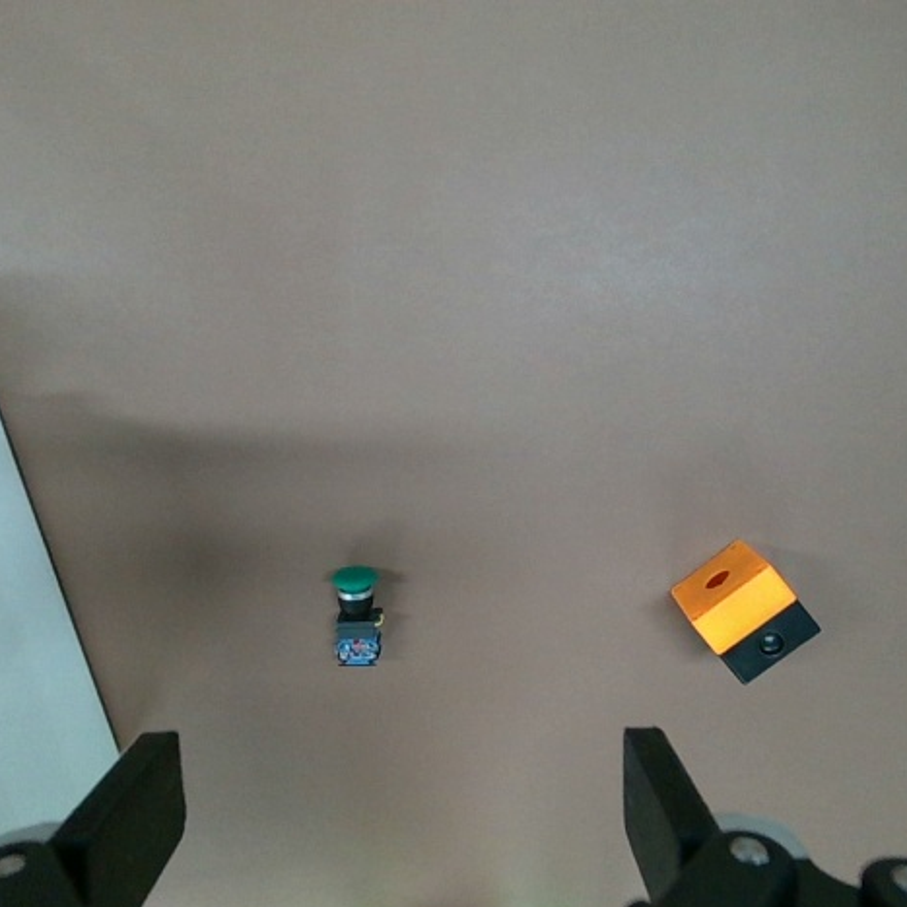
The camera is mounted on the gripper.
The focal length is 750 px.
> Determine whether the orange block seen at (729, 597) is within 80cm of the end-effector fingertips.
yes
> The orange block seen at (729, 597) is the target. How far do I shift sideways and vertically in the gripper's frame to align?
22.1cm right, then 8.0cm down
